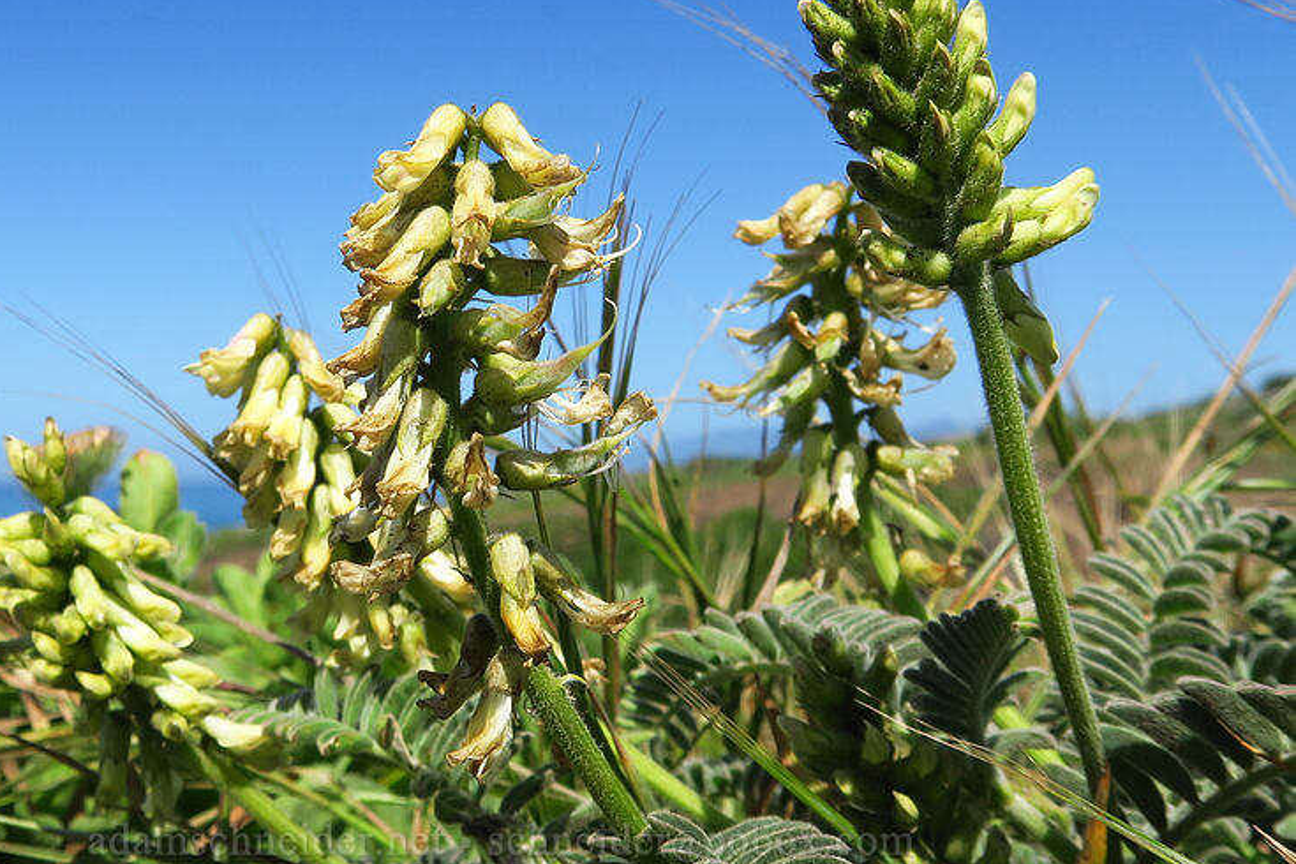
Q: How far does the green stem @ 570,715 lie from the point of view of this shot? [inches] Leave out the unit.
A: 6.8
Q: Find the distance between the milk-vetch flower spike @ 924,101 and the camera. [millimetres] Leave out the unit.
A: 172
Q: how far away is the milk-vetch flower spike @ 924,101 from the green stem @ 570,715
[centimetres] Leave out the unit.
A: 6.5
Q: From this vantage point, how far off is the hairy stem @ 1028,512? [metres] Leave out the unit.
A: 0.177
